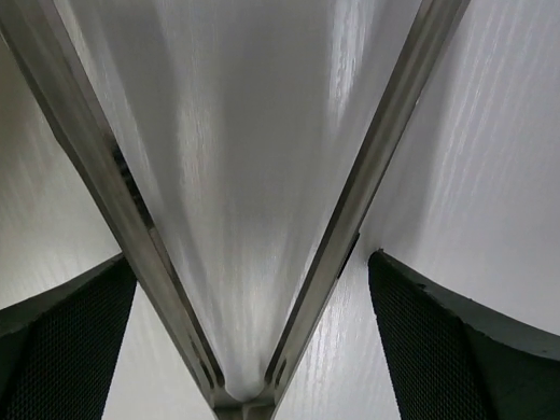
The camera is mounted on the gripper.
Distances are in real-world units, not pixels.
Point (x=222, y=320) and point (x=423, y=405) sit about 9cm from each other.
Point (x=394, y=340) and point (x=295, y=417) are 11cm apart.
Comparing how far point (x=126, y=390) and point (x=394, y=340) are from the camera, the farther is point (x=126, y=390).
